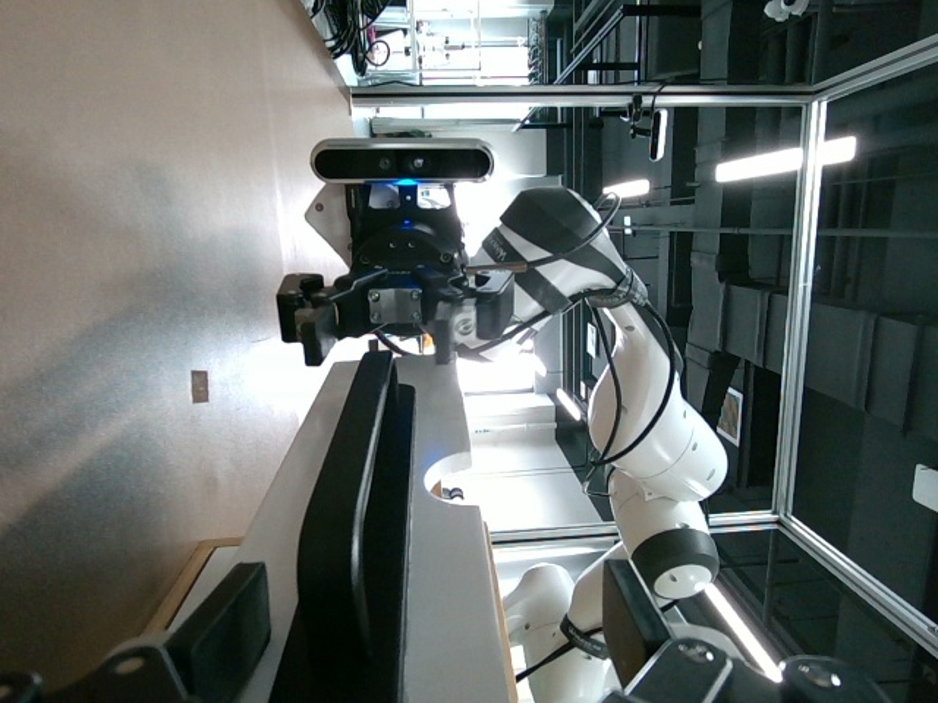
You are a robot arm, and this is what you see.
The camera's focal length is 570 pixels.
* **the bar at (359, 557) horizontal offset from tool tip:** Left 1.8 cm.
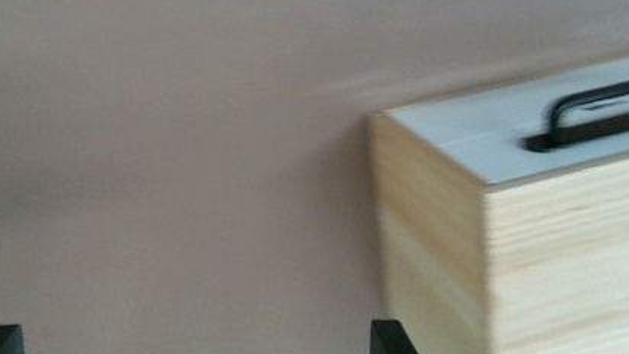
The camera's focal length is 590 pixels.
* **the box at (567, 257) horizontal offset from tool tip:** Right 24.5 cm.
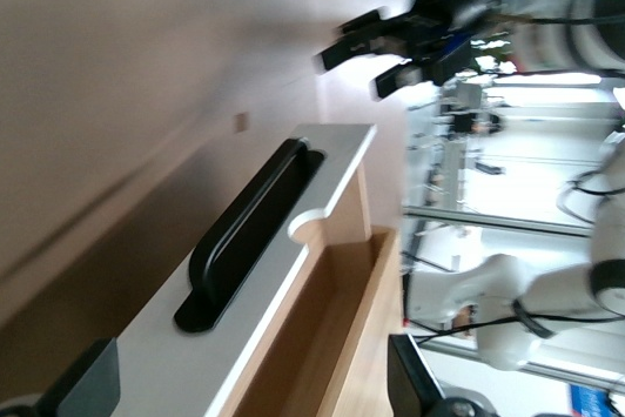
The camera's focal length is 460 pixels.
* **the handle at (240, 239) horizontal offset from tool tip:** Left 1.9 cm.
